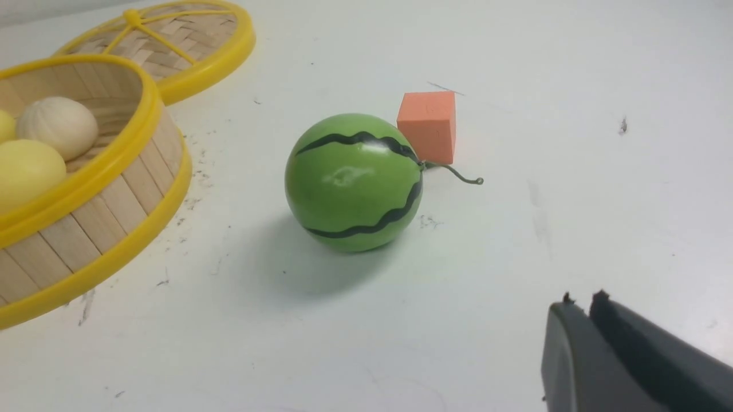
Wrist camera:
Input: Which is nearer to us in this shot, the basket at pixel x=114, y=206 or pixel x=471, y=107?
Output: The basket at pixel x=114, y=206.
Input: Estimate how far from the lens pixel x=5, y=265 is. Give it in metres.
Output: 0.283 m.
Input: Need to know if pixel x=496, y=288 is further from the camera than pixel x=645, y=345.
Output: Yep.
